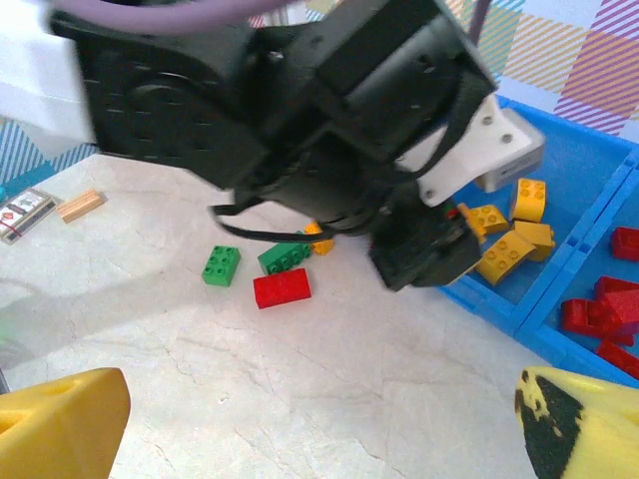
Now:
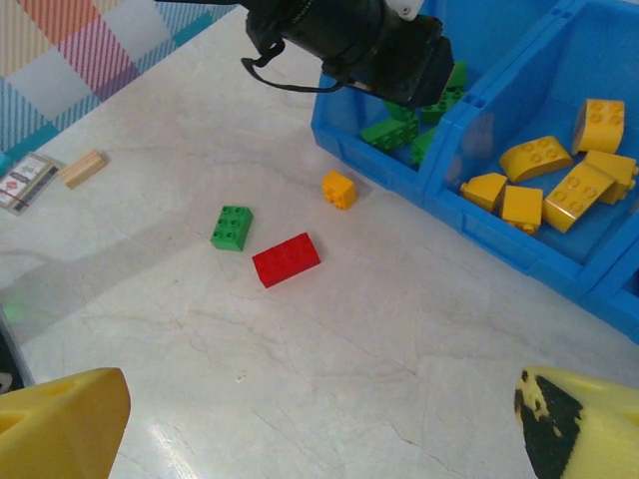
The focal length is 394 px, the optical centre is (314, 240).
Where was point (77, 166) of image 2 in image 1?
[75, 202]
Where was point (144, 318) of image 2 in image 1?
[132, 344]
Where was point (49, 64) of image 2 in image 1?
hidden
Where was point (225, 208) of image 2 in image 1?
[216, 247]
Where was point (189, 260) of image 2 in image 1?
[179, 293]
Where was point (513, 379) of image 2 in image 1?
[463, 402]
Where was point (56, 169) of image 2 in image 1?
[53, 204]
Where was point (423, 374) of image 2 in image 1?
[388, 397]
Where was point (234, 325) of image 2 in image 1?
[219, 352]
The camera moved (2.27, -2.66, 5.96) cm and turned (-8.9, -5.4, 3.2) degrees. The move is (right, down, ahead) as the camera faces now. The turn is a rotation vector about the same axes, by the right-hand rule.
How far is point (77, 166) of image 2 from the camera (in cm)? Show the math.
Match in image 1: (75, 202)
Lens distortion: small
With the camera's turn undone = (75, 202) rotated by (8.9, 5.4, -3.2) degrees = (115, 155)
Disparity in x = 115 - 77 = 38 px
Pixels from centre = 115 - 314 = -199 px
Depth = (focal length * move right - pixels from centre * move ahead) / disparity = (394 * 2.27 - (-199) * 5.96) / 38 = (894.38 - (-1186.04)) / 38 = 2080.42 / 38 = 54.7 cm
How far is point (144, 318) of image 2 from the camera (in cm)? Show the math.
Match in image 1: (132, 344)
Lens distortion: small
With the camera's turn undone = (132, 344) rotated by (8.9, 5.4, -3.2) degrees = (184, 286)
Disparity in x = 184 - 144 = 40 px
Pixels from centre = 184 - 314 = -130 px
Depth = (focal length * move right - pixels from centre * move ahead) / disparity = (394 * 2.27 - (-130) * 5.96) / 40 = (894.38 - (-774.8)) / 40 = 1669.18 / 40 = 41.7 cm
